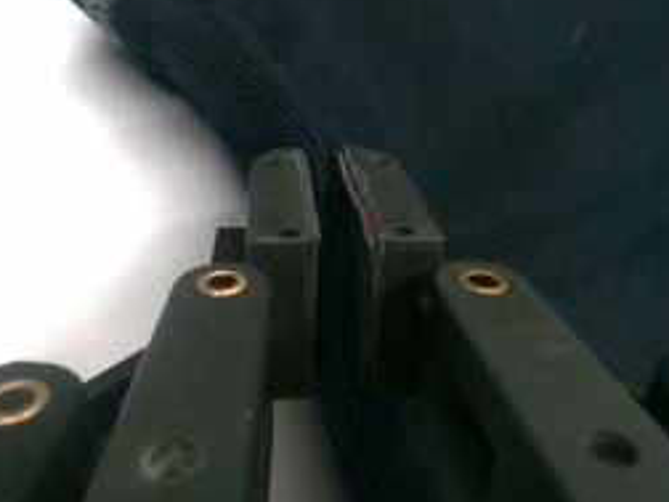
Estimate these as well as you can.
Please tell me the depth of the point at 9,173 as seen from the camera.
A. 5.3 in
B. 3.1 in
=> A.
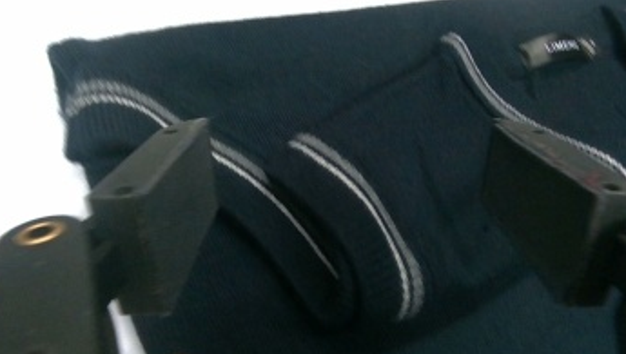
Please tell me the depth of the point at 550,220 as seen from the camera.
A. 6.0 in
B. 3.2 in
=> B.
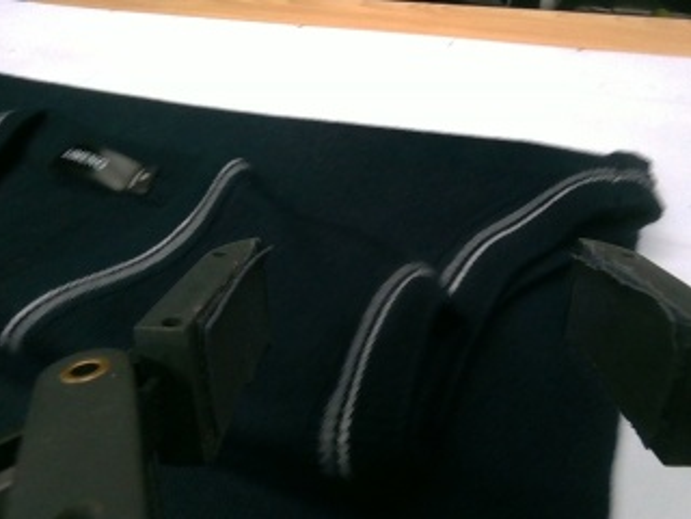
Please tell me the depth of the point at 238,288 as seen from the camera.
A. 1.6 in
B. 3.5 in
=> B.
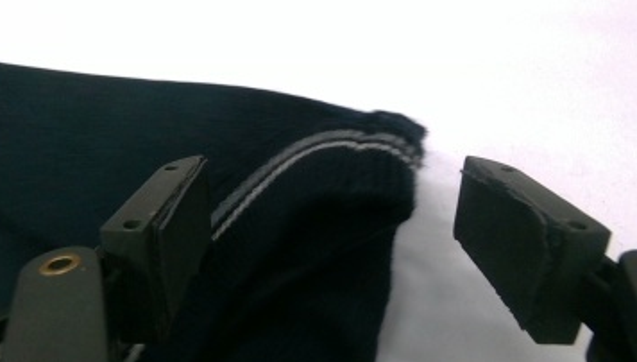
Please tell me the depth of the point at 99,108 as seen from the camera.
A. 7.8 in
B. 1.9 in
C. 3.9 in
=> A.
